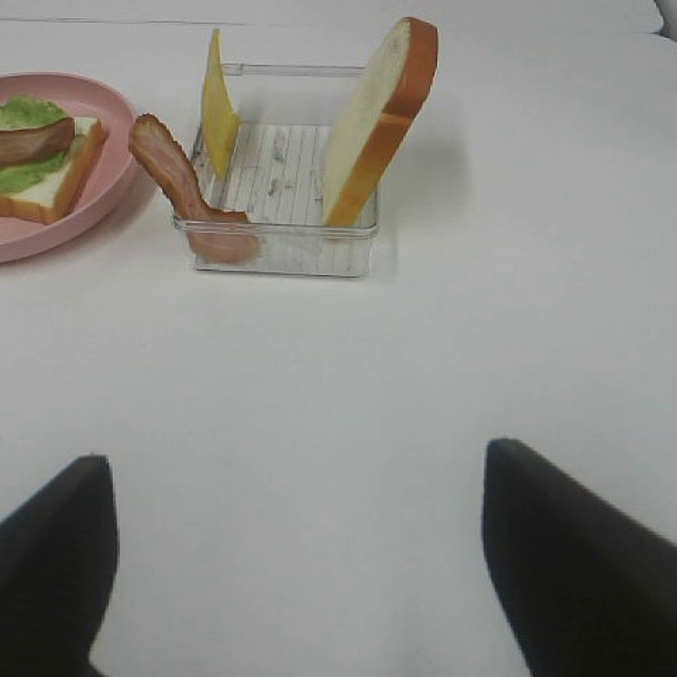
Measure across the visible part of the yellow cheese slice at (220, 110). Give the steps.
Physical size ~ 9.0 cm
Endpoints: (220, 57), (220, 177)
Size in the image = 177 - 57 = 120 px
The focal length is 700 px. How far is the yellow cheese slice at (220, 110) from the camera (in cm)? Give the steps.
Depth = focal length * physical size / size in the image = 700 * 9.0 / 120 = 52.5 cm
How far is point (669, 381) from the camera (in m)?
0.419
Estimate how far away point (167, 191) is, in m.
0.444
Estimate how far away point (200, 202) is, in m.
0.464
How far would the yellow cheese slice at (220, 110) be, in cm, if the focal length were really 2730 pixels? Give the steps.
Depth = focal length * physical size / size in the image = 2730 * 9.0 / 120 = 204.8 cm
